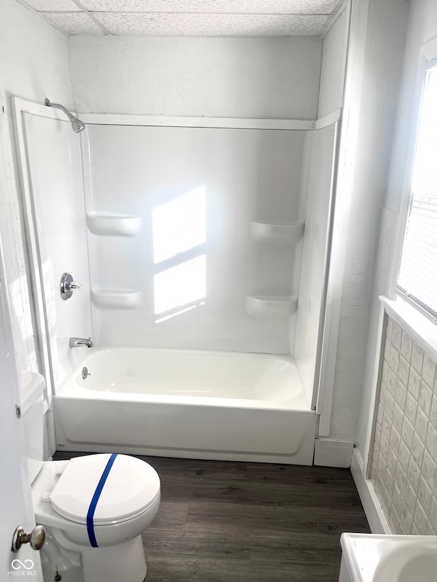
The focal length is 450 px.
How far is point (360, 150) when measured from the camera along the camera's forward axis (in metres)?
2.01

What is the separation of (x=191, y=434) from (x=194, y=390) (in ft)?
1.85

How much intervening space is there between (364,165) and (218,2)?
94cm

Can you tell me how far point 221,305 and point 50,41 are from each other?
177 centimetres

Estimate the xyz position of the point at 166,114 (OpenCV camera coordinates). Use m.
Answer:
(-0.30, -1.03, 2.63)

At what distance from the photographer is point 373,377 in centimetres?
214

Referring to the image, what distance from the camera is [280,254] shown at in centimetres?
286

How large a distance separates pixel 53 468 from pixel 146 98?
2011 millimetres

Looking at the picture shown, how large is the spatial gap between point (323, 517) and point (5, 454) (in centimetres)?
171

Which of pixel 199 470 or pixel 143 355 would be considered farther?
pixel 143 355

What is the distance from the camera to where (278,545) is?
195 cm

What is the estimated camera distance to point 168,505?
216 cm

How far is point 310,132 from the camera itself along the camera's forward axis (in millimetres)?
2613

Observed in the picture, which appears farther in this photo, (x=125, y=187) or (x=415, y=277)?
(x=125, y=187)

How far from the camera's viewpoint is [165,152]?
107 inches

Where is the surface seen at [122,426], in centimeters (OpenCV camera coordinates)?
(-52, 74, 245)

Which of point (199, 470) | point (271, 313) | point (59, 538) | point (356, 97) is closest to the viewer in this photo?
point (59, 538)

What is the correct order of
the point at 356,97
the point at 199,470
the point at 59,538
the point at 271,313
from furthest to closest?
the point at 271,313
the point at 199,470
the point at 356,97
the point at 59,538

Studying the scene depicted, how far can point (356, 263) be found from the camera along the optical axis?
84.5 inches

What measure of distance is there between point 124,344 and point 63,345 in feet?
1.96

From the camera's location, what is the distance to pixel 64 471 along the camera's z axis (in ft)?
5.86

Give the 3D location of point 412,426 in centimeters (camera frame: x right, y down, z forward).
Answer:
(72, 50, 167)
